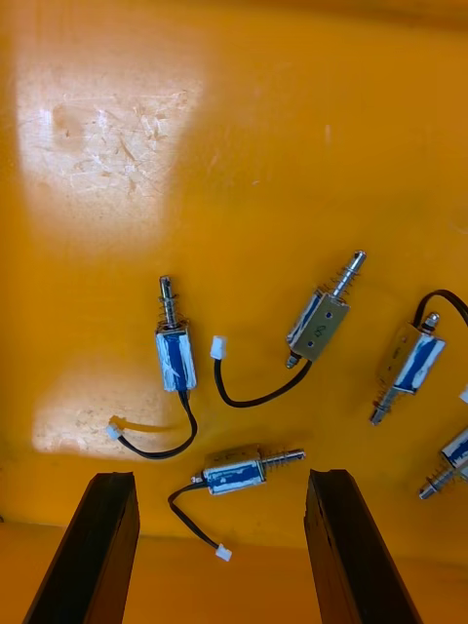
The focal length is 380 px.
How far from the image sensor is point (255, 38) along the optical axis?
0.15 metres

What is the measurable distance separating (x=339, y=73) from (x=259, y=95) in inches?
1.30

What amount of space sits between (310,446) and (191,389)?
71mm

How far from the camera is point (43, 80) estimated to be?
15.4 centimetres

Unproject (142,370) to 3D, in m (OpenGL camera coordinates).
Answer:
(-0.041, -0.034, -0.191)

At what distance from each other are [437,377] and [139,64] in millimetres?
198

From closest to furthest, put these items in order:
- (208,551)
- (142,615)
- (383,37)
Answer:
1. (383,37)
2. (142,615)
3. (208,551)

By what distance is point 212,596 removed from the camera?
0.20m

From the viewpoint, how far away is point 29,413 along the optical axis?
0.20 meters

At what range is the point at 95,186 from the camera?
0.17 meters

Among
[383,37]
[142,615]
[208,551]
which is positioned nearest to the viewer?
[383,37]

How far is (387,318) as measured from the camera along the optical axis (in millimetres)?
182

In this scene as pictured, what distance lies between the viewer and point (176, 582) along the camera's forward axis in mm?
201

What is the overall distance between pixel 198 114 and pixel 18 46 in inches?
2.98

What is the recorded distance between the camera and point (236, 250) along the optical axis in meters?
0.17

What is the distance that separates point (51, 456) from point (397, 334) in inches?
7.53

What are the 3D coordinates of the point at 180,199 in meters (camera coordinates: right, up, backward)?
(-0.019, 0.045, -0.167)

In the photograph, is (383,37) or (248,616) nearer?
(383,37)

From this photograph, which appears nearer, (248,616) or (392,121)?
(392,121)

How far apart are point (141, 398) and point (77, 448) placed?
49 millimetres

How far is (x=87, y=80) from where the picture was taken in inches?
6.07

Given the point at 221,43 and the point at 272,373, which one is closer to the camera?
the point at 221,43

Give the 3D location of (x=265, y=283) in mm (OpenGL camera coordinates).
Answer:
(19, 9, -178)
